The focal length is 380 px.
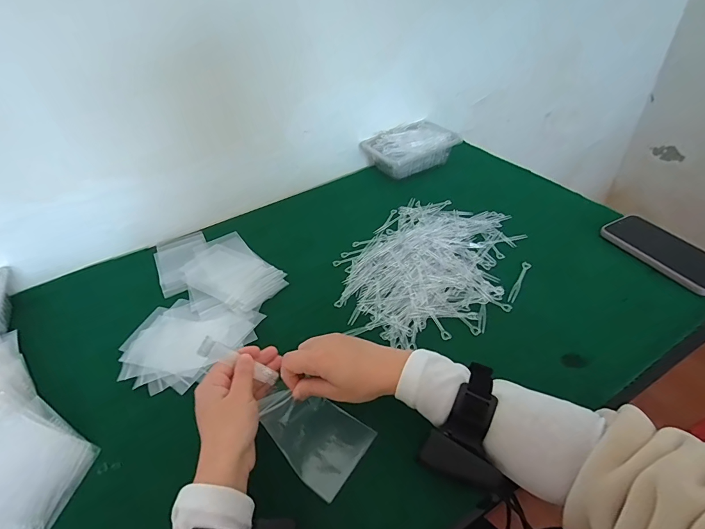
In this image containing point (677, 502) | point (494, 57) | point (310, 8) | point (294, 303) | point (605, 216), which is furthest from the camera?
point (494, 57)

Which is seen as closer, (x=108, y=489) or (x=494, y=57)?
(x=108, y=489)

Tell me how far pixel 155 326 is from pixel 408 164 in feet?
1.70

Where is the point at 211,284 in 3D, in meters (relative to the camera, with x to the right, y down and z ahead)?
(-0.216, 0.030, 0.576)

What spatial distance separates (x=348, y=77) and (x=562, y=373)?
65.0 centimetres

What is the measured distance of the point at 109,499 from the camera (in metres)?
0.62

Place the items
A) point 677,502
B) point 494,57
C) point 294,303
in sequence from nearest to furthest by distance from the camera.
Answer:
1. point 677,502
2. point 294,303
3. point 494,57

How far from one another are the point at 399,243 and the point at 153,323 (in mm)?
383

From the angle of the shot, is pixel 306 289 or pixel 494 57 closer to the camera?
pixel 306 289

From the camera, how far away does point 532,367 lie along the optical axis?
441mm

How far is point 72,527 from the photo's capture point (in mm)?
570

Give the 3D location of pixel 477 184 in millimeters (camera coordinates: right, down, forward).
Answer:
(244, -157, 736)

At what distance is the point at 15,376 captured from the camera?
437 mm

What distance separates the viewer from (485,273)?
0.55 metres

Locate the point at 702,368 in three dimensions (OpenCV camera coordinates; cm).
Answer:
(99.5, 29.7, 106.9)

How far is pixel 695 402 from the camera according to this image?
40.88 inches

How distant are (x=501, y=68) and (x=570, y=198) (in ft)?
1.64

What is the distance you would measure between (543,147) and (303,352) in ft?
3.45

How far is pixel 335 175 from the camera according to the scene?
0.82m

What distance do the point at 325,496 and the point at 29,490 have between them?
0.943 ft

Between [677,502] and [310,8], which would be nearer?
[677,502]

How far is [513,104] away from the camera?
1014 mm

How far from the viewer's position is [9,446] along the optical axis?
37.0 centimetres
